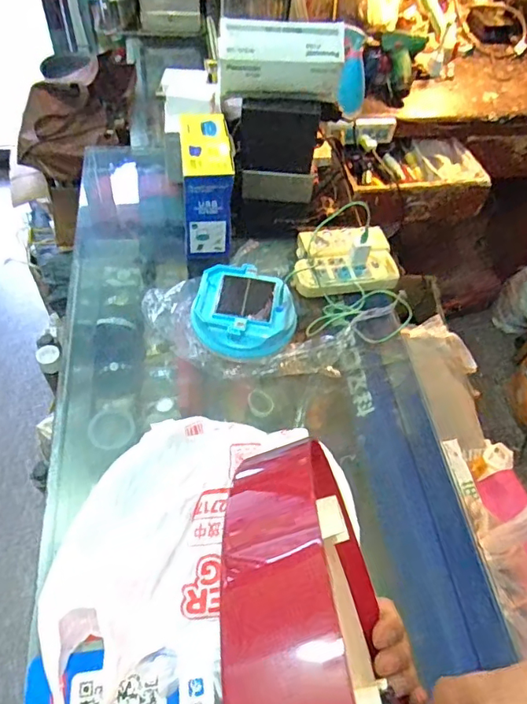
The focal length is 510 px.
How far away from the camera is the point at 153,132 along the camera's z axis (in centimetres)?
127.4

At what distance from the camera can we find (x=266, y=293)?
0.868 meters

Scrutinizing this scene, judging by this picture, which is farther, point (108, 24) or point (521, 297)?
point (521, 297)

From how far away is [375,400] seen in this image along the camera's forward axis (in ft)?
2.869

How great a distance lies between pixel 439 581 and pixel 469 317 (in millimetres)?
1582

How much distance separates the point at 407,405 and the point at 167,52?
1.463 metres

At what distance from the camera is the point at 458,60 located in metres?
1.606

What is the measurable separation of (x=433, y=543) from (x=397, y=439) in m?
0.166

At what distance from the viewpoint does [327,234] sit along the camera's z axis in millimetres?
1039

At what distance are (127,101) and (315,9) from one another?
0.603m

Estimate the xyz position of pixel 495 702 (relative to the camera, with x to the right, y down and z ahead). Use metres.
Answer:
(0.107, 0.161, 0.235)

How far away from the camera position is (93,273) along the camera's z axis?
3.665 ft

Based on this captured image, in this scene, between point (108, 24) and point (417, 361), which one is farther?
point (108, 24)

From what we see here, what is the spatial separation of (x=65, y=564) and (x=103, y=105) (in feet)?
4.008

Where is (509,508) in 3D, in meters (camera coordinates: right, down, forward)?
(0.529, 0.336, 1.102)

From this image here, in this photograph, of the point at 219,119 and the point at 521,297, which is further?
the point at 521,297

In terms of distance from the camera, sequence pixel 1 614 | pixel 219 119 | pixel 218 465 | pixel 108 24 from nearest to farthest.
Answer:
pixel 218 465
pixel 219 119
pixel 1 614
pixel 108 24

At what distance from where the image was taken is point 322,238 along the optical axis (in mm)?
1032

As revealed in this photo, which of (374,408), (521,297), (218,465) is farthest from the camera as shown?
(521,297)

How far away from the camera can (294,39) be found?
2.987 feet

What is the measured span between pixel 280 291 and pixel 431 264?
4.484ft

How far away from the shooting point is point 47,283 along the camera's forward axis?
1549 millimetres

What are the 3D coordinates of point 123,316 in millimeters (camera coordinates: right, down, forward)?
(-293, -75, 1069)
